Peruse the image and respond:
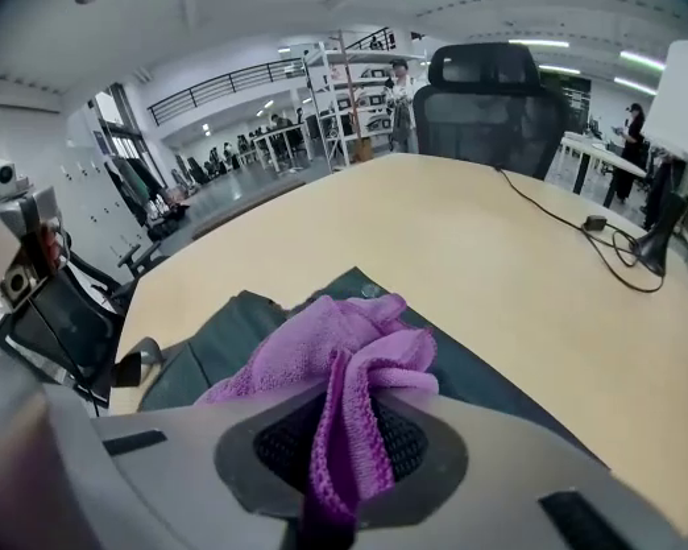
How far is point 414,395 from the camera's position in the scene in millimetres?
79

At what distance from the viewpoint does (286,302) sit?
0.240 meters

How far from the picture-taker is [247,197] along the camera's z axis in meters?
2.899

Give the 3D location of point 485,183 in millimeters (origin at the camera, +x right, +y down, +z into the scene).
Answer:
(331, -218, 388)

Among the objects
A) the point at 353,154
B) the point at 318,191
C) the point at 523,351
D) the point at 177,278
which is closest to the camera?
the point at 523,351

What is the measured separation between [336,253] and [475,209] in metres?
0.265

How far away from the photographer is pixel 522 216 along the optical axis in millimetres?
273

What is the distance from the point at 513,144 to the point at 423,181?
0.354 m

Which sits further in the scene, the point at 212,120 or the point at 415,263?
the point at 212,120

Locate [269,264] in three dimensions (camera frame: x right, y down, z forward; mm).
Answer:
(-120, -18, 312)

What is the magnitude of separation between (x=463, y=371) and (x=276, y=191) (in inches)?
121.75

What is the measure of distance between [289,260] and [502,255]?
30.7 centimetres

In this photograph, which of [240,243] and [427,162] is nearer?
[240,243]

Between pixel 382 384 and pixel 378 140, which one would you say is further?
pixel 378 140

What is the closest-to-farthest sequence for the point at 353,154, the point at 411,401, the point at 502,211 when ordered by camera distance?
the point at 411,401, the point at 502,211, the point at 353,154

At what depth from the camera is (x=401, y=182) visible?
1.522ft

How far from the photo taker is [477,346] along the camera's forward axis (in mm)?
150

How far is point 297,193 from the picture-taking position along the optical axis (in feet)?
1.848

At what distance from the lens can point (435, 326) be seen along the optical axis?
0.553ft

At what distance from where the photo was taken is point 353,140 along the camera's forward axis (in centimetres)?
275.8

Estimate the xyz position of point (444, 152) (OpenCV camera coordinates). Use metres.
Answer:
(0.356, -0.443, 0.606)

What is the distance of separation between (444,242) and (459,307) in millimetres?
117

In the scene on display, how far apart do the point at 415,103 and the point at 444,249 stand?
0.705 metres
